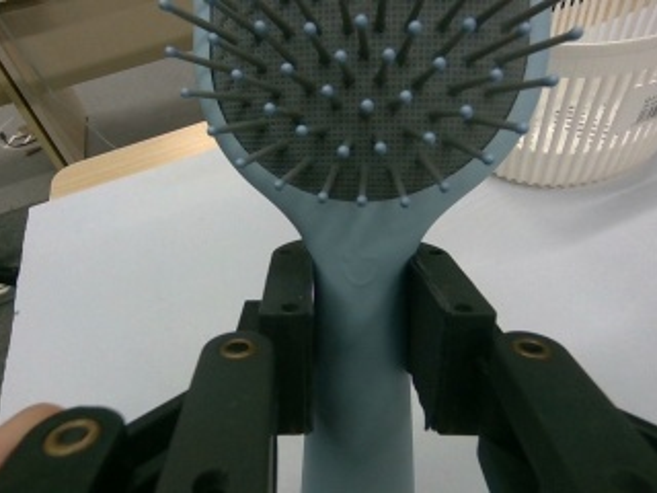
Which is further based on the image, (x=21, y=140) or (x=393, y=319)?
(x=21, y=140)

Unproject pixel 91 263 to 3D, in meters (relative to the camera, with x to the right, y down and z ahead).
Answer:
(-0.170, 0.013, 0.316)

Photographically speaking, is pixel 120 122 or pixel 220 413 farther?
pixel 120 122

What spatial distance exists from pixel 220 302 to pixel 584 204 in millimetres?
244

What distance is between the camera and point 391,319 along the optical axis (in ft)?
0.286

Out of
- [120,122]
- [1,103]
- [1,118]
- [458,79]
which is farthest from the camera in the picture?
[1,118]

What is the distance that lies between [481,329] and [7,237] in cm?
186.2

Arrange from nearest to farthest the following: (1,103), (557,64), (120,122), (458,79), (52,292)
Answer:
(458,79), (557,64), (52,292), (1,103), (120,122)

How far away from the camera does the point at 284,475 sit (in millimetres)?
199

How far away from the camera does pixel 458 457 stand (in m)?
0.195

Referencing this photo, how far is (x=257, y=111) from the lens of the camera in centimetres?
8.1

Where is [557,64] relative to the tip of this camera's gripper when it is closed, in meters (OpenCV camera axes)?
(0.117, -0.107, 0.130)

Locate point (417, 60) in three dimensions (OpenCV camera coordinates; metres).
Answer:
(0.015, -0.032, 0.076)

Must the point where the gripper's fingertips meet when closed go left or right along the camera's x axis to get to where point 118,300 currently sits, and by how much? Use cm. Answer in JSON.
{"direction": "left", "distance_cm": 14.4}

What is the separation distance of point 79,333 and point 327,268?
0.810 feet

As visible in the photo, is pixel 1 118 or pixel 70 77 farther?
pixel 1 118

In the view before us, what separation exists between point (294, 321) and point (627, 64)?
0.836 ft

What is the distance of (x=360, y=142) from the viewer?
0.080 m

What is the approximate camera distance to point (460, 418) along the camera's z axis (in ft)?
0.255

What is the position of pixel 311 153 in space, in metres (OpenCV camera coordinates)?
(-0.003, -0.017, 0.081)

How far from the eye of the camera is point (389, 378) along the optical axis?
0.291 ft

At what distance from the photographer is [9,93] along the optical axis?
1.418m

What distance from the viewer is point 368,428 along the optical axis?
9.1 cm

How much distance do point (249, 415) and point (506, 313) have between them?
0.218m

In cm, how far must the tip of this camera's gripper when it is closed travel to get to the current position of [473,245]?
18.8

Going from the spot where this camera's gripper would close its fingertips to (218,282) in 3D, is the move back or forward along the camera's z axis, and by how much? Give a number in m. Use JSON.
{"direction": "forward", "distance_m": 0.173}
